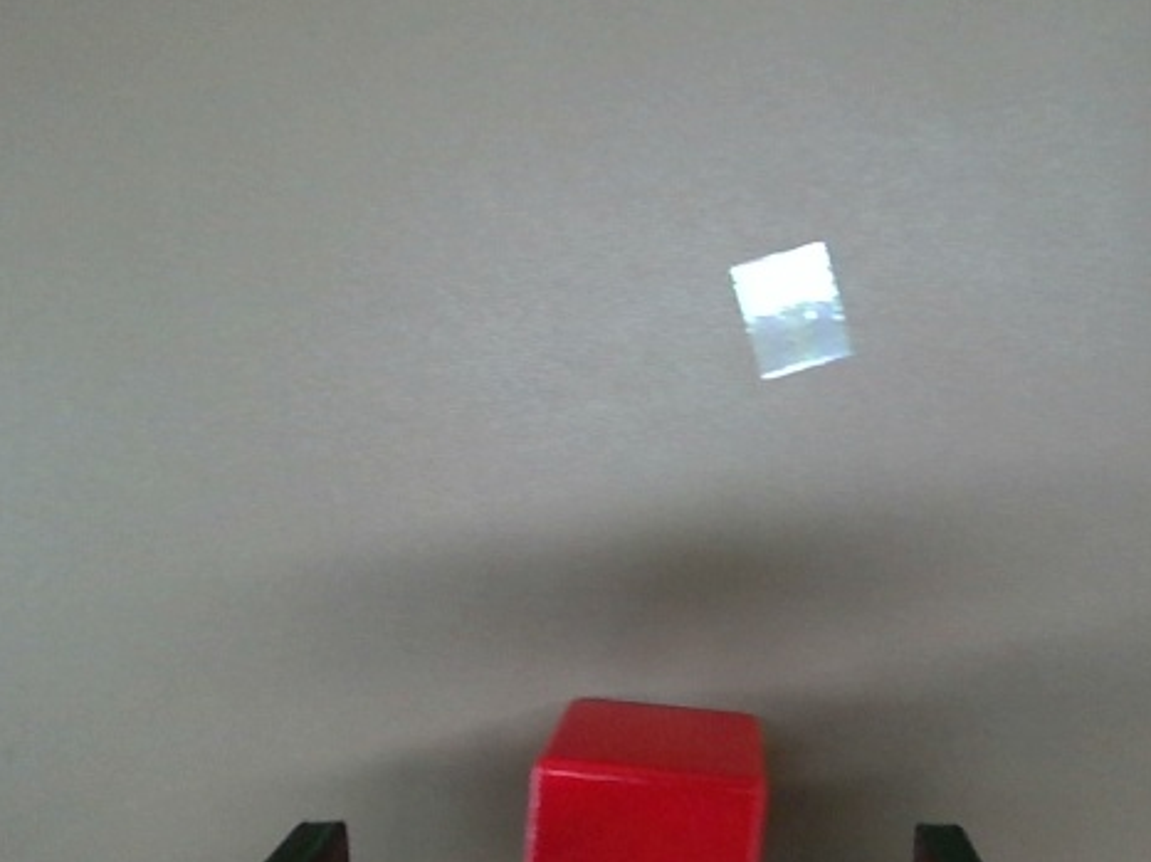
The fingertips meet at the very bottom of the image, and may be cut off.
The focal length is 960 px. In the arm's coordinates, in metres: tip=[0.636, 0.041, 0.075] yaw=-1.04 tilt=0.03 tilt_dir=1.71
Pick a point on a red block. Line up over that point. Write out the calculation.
Red block: at (645, 808)
Where the gripper would land: (652, 755)
Error right in the picture ≈ -0.001 m
Error up in the picture ≈ -0.009 m
Picture right, in the arm's axes = (cos(yaw), sin(yaw)) = (cos(-1.04), sin(-1.04)) = (0.506, -0.862)
Picture up, in the arm's axes = (-sin(yaw), cos(yaw)) = (0.862, 0.506)
Move = error right * picture right + error up * picture up = -0.001 * (0.506, -0.862) + (-0.009) * (0.862, 0.506) = (-0.008, -0.004) m
Target = tip + move = (0.636, 0.041) + (-0.008, -0.004) = (0.628, 0.037) m
Length of the move = sqrt((-0.008)^2 + (-0.004)^2) = 0.009 m
Lined up before moving (within 0.02 m)? 0.009 < 0.02, so yes
